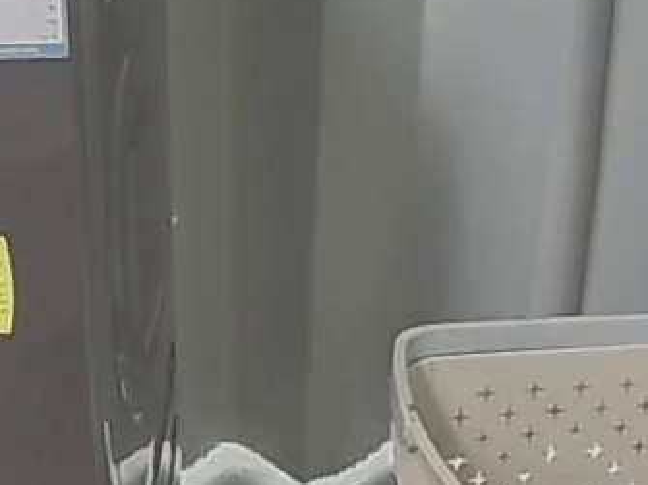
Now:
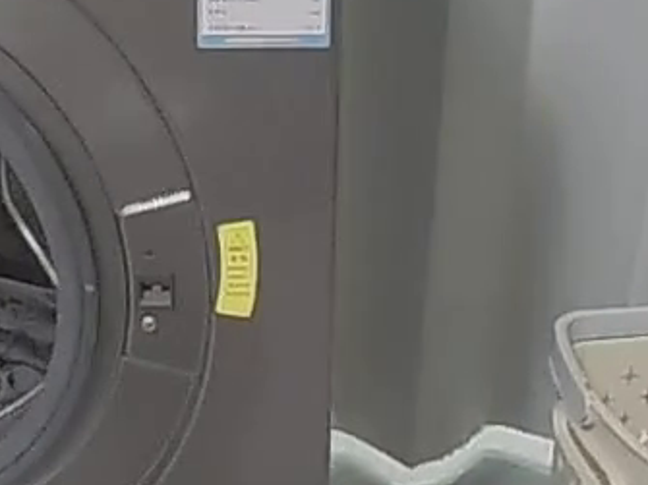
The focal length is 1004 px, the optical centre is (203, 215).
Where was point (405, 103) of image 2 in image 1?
[285, 109]
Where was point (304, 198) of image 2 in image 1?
[62, 211]
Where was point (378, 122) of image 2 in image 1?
[246, 133]
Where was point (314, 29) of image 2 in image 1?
[50, 39]
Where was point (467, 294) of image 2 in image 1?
[355, 304]
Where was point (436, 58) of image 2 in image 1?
[315, 63]
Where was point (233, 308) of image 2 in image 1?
out of view
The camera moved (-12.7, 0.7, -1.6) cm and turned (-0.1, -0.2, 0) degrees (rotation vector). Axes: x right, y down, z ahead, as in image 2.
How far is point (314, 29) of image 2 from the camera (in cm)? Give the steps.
In image 1: (50, 39)
Lens distortion: small
Without the rotation = (50, 39) rotated by (0.1, 0.2, 0) degrees = (54, 37)
Disparity in x = 54 − 314 = -260 px
Pixels from centre = 54 − 203 = -149 px
Depth = (focal length × move right − pixels from centre × move ahead) / disparity = (1004 × (-12.7) − (-149) × (-1.6)) / (-260) = (-12750.8 − 238.4) / (-260) = -12989.2 / (-260) = 50.0 cm
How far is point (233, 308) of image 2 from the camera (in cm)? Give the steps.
In image 1: out of view, so can't triangulate
Depth by eye ≈ 54.8 cm
